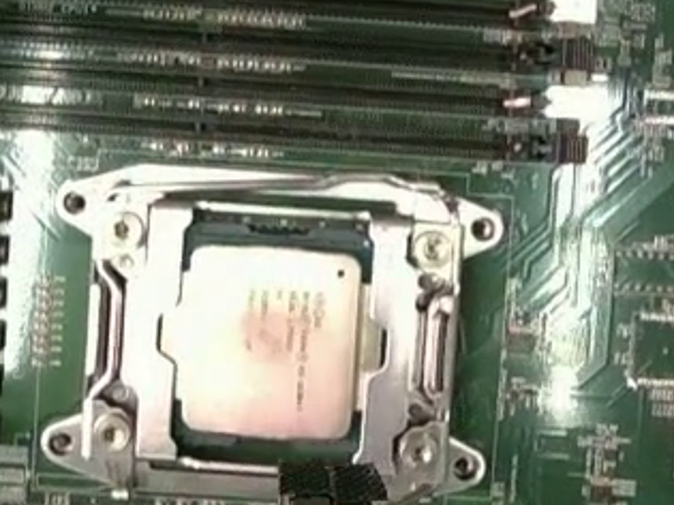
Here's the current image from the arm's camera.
Prompt: Can you measure the spot at (65, 405) to the cpu cover at (433, 330)?
(A) 17.2 cm
(B) 4.3 cm
(C) 8.7 cm
Response: C

Prompt: Is the cpu cover at (433, 330) at less than 30 cm from the camera?
(A) Yes
(B) No
Response: A

Prompt: Estimate the camera's range to the spot at (565, 411).
(A) 11.2 cm
(B) 20.7 cm
(C) 70.2 cm
(D) 38.1 cm
Response: B

Prompt: How far from the camera would you say the spot at (26, 148) is?
(A) 18.9 cm
(B) 9.6 cm
Response: A

Prompt: What's the camera's distance to the spot at (422, 334)?
(A) 19.5 cm
(B) 38.3 cm
Response: A

Prompt: Guess how far the spot at (565, 225) is from the lens.
(A) 9.1 cm
(B) 20.2 cm
(C) 13.6 cm
Response: B

Prompt: i need the depth for the spot at (120, 488)
(A) 19.7 cm
(B) 9.9 cm
(C) 14.0 cm
Response: A

